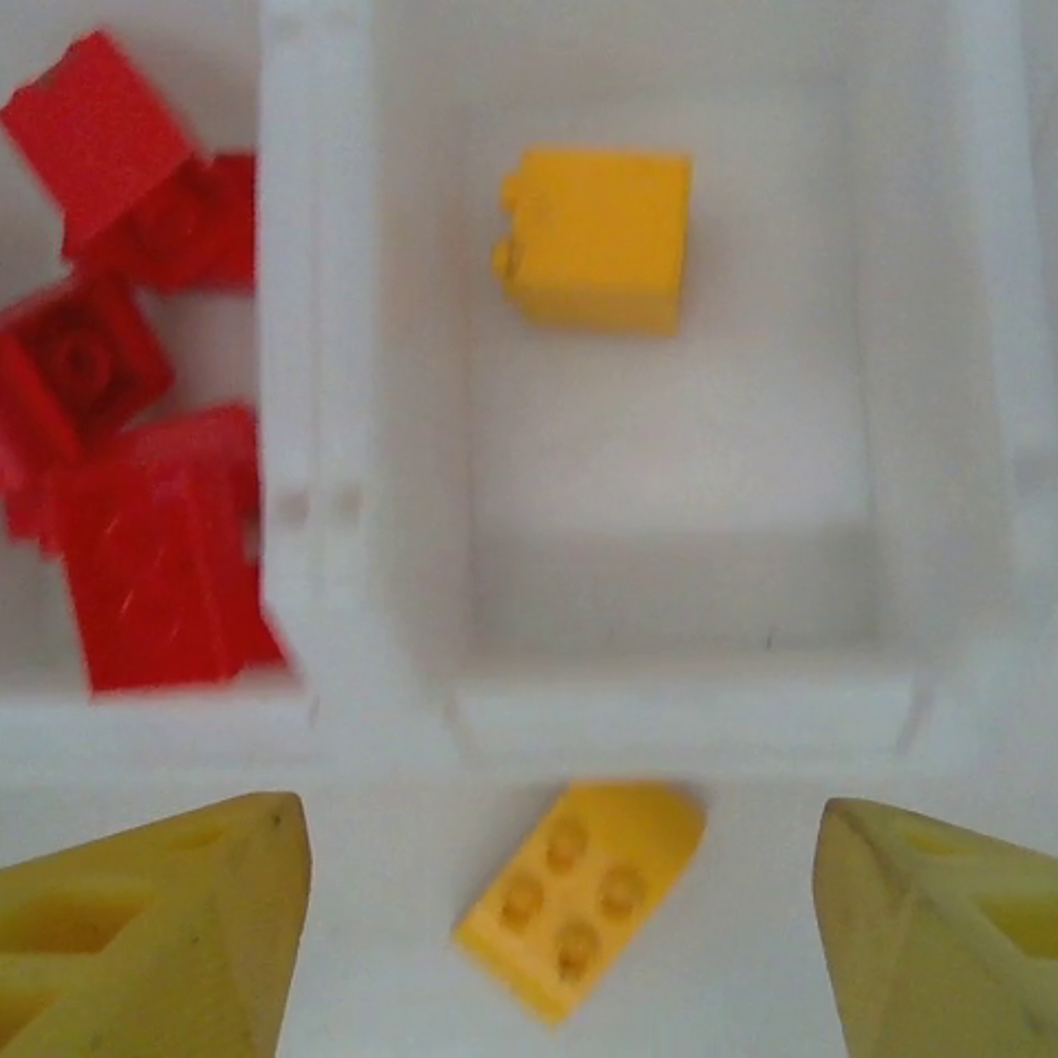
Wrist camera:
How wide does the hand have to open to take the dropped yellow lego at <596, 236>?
About 39 mm across.
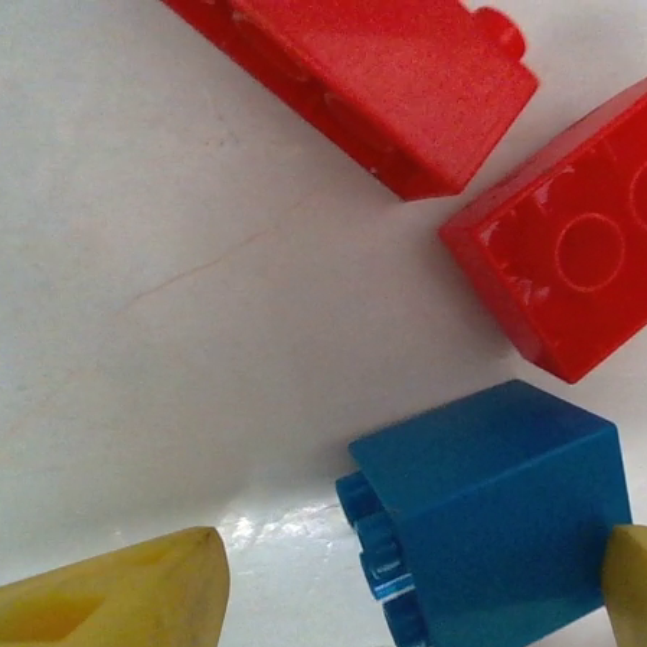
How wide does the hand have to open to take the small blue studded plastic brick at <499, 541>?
About 44 mm across.
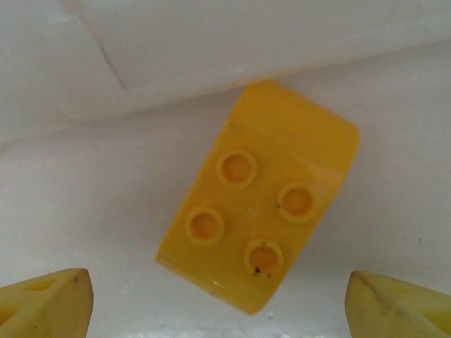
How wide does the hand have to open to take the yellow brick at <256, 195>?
About 31 mm across.
